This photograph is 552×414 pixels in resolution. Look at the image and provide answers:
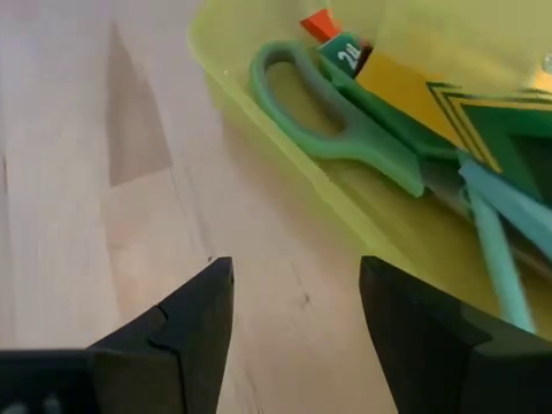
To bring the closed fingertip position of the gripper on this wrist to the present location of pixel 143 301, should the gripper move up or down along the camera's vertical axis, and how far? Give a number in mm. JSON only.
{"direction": "down", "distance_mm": 20}

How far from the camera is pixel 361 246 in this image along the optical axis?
14.7 centimetres

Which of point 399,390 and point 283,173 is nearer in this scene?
point 399,390

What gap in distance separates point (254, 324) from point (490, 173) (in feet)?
0.325

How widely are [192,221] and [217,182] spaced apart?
0.021 metres

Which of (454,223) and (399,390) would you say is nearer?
(399,390)

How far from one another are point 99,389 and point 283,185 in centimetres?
13.5

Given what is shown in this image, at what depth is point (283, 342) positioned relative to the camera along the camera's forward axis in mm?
138

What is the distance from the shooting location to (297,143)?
162 mm

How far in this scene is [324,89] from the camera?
6.79 inches

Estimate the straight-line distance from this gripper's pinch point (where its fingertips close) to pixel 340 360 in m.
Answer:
0.046

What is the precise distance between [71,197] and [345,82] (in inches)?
5.52

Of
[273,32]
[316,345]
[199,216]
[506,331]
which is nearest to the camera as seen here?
[506,331]

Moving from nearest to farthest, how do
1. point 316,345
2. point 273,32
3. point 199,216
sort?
point 316,345 → point 199,216 → point 273,32

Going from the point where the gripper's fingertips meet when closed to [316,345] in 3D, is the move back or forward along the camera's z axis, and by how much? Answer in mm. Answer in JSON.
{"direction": "forward", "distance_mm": 28}

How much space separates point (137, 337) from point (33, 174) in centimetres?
16.6

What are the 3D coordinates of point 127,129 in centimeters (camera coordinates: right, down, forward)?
(-7.7, -4.0, 19.2)

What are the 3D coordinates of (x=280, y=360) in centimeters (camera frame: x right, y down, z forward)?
(0.1, 5.6, 13.6)

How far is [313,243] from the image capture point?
0.153 meters

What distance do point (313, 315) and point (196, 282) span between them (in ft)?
0.225

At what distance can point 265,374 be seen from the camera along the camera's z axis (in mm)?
135

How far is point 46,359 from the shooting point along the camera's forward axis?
34 mm

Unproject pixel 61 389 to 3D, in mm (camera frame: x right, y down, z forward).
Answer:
(-21, 18, 35)

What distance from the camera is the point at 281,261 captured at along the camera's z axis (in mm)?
152

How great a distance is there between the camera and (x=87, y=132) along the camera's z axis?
0.638 ft

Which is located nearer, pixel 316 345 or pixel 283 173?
pixel 316 345

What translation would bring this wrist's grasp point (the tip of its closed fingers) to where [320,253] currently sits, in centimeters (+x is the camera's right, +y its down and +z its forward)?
(1.0, 0.0, 4.2)
